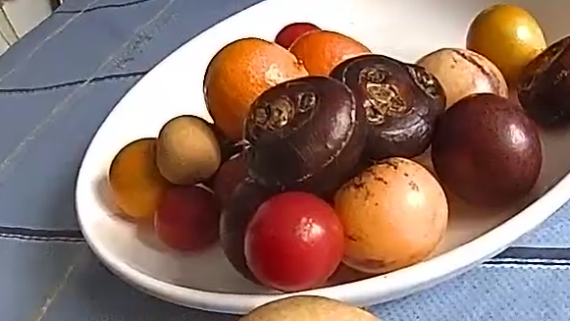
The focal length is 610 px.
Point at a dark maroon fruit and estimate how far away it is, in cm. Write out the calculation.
Pixel: (484, 143)
Opposite edges: (487, 94), (487, 207)
Size in pixels = 207 − 94 = 113 px
Actual size ≈ 3.9 cm
Distance = focal length × actual size / size in pixels = 610 × 3.9 / 113 = 21.1 cm
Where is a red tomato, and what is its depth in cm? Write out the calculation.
Pixel: (292, 237)
Opposite edges: (245, 241), (343, 241)
Size in pixels = 343 − 245 = 98 px
Actual size ≈ 2.9 cm
Distance = focal length × actual size / size in pixels = 610 × 2.9 / 98 = 18.1 cm
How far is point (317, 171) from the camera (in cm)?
17.9
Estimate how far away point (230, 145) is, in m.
0.247
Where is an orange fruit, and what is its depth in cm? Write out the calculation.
Pixel: (243, 68)
Opposite edges: (209, 113), (279, 46)
Size in pixels = √((279 − 209)² + (113 − 46)²) = 97 px
Actual size ≈ 3.9 cm
Distance = focal length × actual size / size in pixels = 610 × 3.9 / 97 = 24.5 cm
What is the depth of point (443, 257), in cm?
17.1
